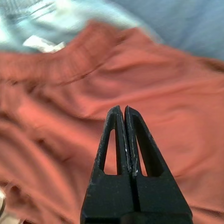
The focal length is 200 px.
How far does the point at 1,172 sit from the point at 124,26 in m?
0.227

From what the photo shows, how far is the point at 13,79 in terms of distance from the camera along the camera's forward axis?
0.770 feet

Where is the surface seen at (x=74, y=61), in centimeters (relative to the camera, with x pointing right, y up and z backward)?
(-4.0, 5.3, -21.0)

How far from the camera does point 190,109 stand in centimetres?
19.5

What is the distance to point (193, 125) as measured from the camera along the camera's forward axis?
19.9 centimetres

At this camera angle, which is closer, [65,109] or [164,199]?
[164,199]

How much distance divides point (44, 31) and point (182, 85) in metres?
0.171

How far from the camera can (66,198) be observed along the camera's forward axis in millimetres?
244

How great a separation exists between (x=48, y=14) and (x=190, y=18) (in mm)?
159

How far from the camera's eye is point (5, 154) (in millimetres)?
242

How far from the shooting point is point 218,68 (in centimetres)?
21.3

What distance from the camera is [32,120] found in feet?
0.738

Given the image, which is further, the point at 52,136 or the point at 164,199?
the point at 52,136

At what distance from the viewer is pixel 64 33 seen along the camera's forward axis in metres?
0.235

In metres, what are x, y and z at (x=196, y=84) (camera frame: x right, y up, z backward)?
(0.077, 0.025, -0.184)

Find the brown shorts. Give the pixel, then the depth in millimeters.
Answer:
(186, 109), 196 millimeters

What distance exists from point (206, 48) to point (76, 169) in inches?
8.15
